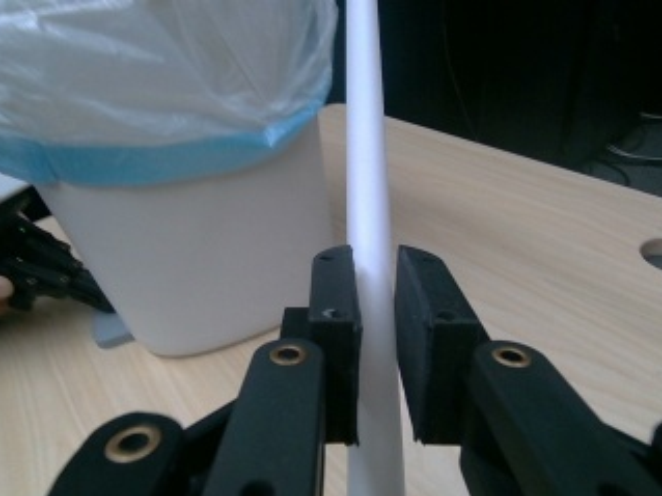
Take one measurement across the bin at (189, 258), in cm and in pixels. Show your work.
Actual size ≈ 16.6 cm
Opposite edges: (94, 275), (329, 221)
Apparent size = √((329 − 94)² + (275 − 221)²) = 241 px
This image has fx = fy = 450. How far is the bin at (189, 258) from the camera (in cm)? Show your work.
Distance = focal length × actual size ÷ apparent size = 450 × 16.6 ÷ 241 = 31.0 cm
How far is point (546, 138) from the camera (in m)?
1.510
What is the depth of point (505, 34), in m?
1.382
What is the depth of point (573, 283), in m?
0.356
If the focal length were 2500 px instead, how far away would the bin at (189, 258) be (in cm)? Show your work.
Distance = focal length × actual size ÷ apparent size = 2500 × 16.6 ÷ 241 = 172.2 cm
